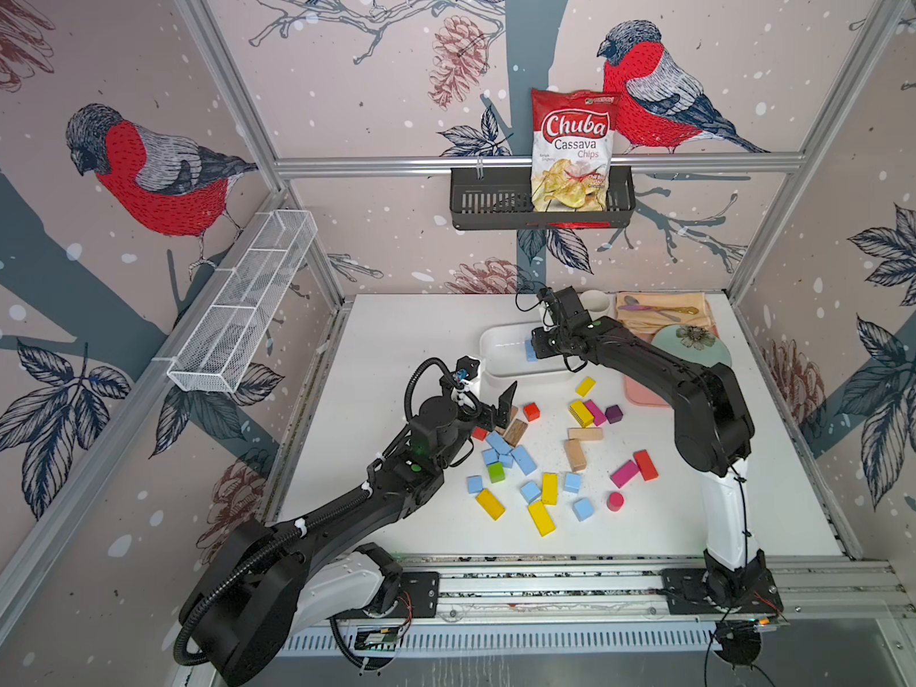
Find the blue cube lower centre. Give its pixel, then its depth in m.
(529, 490), 0.855 m
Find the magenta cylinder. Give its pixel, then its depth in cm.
(615, 500), 83.5 cm
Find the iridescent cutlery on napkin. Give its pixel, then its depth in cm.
(632, 303), 119.3 cm
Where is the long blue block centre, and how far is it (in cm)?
(524, 460), 90.5 cm
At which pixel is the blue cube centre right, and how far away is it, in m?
(573, 481), 0.883 m
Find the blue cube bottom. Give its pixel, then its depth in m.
(583, 509), 0.832 m
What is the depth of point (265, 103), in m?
0.849
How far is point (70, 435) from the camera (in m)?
0.535
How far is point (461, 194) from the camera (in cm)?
95.0
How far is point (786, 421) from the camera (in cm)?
102.0
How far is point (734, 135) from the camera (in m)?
0.921
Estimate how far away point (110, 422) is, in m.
0.569
